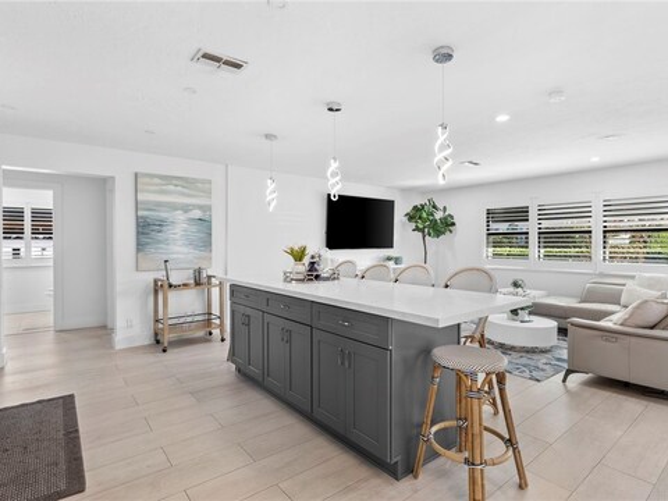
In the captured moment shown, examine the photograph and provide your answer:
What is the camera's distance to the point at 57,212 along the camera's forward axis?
5684 millimetres

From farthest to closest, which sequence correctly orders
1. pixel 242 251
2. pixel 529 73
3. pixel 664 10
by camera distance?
pixel 242 251 → pixel 529 73 → pixel 664 10

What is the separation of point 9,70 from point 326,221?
15.5ft

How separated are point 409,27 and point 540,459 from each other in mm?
2518

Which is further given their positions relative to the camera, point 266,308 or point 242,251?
point 242,251

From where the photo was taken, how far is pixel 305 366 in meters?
2.70

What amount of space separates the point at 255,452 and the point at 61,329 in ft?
15.5

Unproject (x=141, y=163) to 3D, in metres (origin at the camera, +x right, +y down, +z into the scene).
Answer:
(-2.36, -1.07, 4.91)

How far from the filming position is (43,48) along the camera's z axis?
7.53 ft

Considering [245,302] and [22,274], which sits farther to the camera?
[22,274]

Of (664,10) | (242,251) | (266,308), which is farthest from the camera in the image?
(242,251)

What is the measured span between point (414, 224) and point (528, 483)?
6368 mm

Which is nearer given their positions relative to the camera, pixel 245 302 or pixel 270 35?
pixel 270 35

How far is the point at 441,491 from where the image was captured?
1.98 metres

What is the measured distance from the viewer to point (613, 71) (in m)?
2.53

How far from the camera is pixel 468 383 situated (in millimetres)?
1880

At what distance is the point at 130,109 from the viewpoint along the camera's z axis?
3.33 metres

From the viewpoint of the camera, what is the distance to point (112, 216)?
5.10 m

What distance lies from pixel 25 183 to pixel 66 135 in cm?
182

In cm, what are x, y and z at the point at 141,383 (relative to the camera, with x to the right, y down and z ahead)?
(-172, 119, 359)

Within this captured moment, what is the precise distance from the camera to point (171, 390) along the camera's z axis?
3418 millimetres

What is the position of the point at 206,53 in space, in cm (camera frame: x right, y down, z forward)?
(-75, -116, 235)

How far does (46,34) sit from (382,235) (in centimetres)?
617
